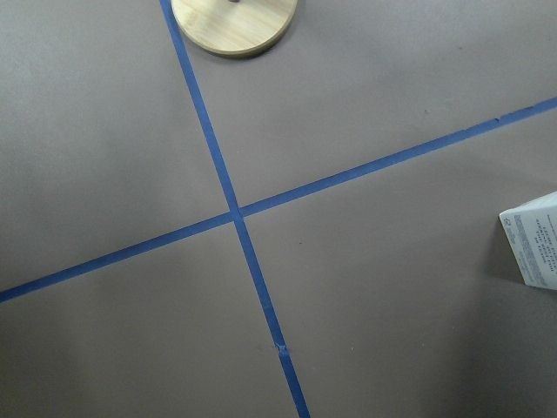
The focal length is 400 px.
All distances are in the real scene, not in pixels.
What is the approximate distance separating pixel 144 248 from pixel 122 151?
0.334ft

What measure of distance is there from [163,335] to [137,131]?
0.21 meters

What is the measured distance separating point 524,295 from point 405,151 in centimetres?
17.3

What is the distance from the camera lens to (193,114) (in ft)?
1.34

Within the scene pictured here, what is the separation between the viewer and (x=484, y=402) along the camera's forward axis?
1.211 ft

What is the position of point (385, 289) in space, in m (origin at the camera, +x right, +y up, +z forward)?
(0.101, -0.074, 0.383)

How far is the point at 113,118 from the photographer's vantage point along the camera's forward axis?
415mm

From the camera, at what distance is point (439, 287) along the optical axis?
380 mm

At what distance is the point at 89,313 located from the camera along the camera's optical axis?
0.40 m

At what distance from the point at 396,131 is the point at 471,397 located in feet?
0.84

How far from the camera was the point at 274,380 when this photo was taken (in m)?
0.38

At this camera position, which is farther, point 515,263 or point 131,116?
point 131,116

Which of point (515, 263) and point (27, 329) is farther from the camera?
point (27, 329)

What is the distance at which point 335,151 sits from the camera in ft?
1.30

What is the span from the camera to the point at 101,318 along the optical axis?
0.40 metres

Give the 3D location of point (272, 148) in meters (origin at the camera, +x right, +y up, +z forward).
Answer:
(-0.006, 0.062, 0.401)

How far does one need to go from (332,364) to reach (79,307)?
25.4cm

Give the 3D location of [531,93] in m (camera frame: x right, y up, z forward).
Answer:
(0.241, 0.113, 0.386)

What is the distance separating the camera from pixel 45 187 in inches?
16.39

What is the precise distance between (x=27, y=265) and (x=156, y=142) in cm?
18.2

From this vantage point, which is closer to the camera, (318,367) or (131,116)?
(318,367)
